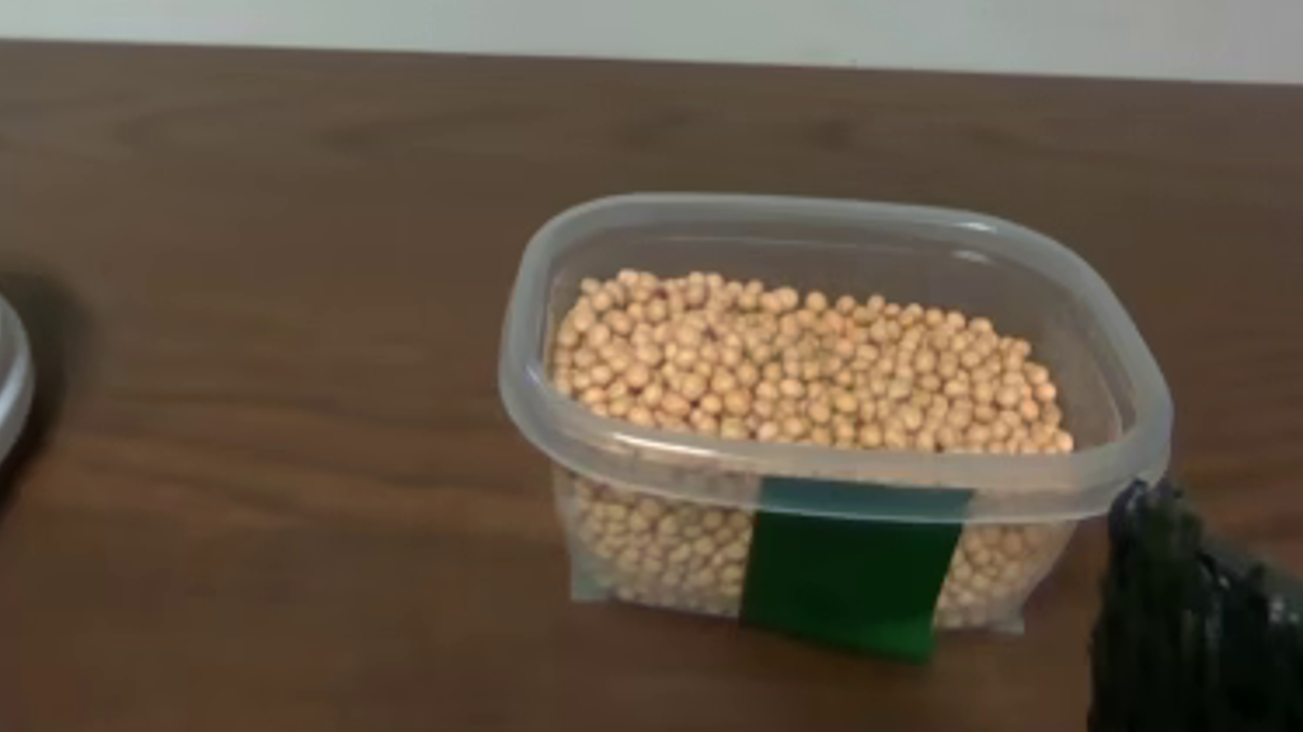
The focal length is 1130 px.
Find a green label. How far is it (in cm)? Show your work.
Position in the image: (844, 569)
Opposite edges: (754, 543), (946, 578)
Size in pixels = sqrt((946 - 754)^2 + (578 - 543)^2) = 195 px
Actual size: about 4.6 cm
Distance from the camera = focal length * actual size / size in pixels = 1130 * 4.6 / 195 = 26.7 cm
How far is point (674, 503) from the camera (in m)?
0.266
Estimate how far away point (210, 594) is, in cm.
31.4
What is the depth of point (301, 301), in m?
0.431
